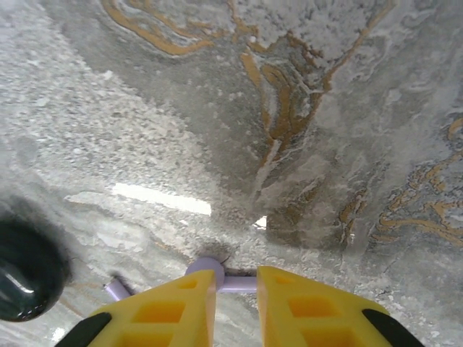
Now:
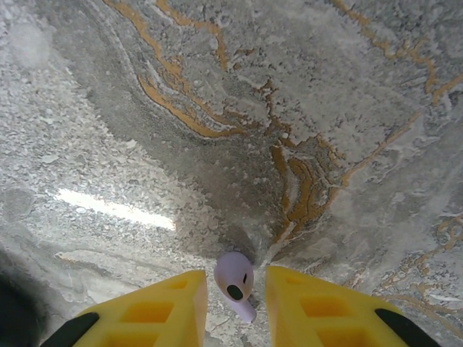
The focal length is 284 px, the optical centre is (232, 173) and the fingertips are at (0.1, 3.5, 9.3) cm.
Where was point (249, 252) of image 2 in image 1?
[237, 180]
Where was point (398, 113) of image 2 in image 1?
out of view
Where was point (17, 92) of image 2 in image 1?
[4, 39]
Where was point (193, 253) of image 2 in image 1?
[183, 185]
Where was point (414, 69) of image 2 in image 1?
out of view
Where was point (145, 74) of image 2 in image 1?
out of view
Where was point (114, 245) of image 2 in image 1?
[111, 184]
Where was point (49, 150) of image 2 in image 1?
[41, 93]
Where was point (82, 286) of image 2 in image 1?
[92, 229]
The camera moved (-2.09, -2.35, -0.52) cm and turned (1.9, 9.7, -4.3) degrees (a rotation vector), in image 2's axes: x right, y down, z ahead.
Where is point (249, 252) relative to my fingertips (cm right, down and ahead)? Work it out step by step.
Same point in image 1: (237, 180)
Lens distortion: small
With the camera's turn undone = (237, 180) rotated by (-1.9, -9.7, 4.3) degrees = (188, 188)
Parallax in y = 188 - 252 = -64 px
Pixels from centre = 188 - 173 = 15 px
Depth = (focal length * move down - pixels from centre * move ahead) / parallax = (284 * (-2.35) - 15 * (-0.52)) / (-64) = (-667.4 - (-7.8)) / (-64) = -659.6 / (-64) = 10.3 cm
Right of the camera = (x - centre x) * depth / focal length = (249 - 232) * 10.3 / 284 = 0.6 cm
Down from the camera = (y - centre y) * depth / focal length = (252 - 173) * 10.3 / 284 = 2.9 cm
Offset = (right, down, depth) - fingertips = (0.6, 2.9, 10.3) - (0.1, 3.5, 9.3) = (0.5, -0.6, 1.0) cm
Between the fingers? maybe
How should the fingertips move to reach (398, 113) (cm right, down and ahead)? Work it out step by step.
Same point in image 1: out of view, so can't triangulate
Depth by eye ≈ 8.0 cm
Right of the camera = (x - centre x) * depth / focal length = (398 - 232) * 8.0 / 284 = 4.7 cm
Down from the camera = (y - centre y) * depth / focal length = (113 - 173) * 8.0 / 284 = -1.7 cm
Offset = (right, down, depth) - fingertips = (4.7, -1.7, 8.0) - (0.1, 3.5, 9.3) = (4.6, -5.2, -1.3) cm
Between the fingers? no
